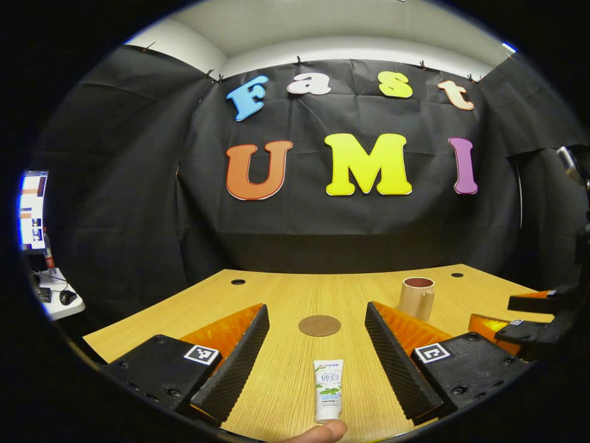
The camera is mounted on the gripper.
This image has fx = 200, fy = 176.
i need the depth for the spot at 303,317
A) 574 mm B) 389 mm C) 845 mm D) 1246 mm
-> B
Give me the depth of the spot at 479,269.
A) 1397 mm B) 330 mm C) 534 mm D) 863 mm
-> C
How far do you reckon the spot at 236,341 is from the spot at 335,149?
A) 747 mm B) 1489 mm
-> A
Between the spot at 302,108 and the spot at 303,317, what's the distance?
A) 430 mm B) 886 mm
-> B
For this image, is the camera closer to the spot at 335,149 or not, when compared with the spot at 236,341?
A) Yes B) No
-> B
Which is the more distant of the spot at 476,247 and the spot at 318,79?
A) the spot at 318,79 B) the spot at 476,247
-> A
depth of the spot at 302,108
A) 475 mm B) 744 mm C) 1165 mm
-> B
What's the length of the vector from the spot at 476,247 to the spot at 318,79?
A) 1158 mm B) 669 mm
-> A
